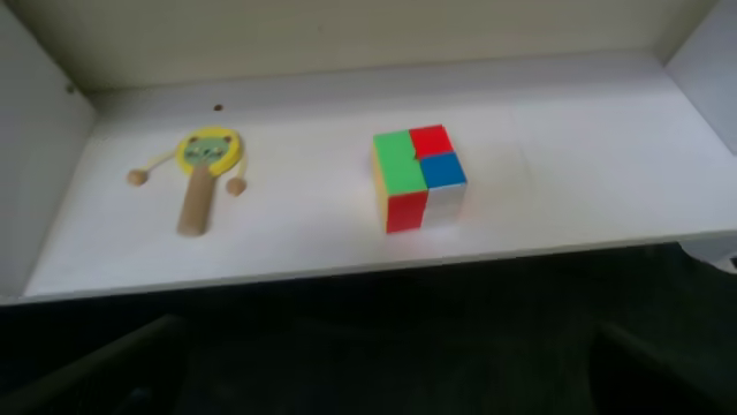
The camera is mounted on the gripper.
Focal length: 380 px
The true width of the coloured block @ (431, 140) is 2.4 cm.
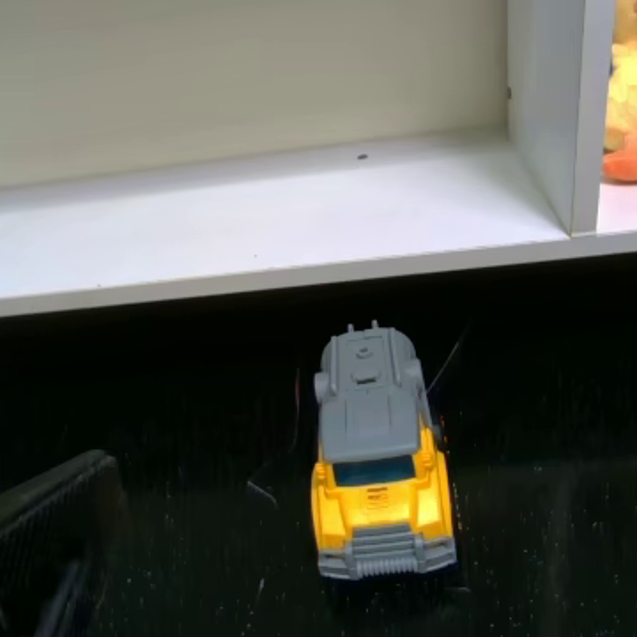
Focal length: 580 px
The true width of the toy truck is 5.3 cm.
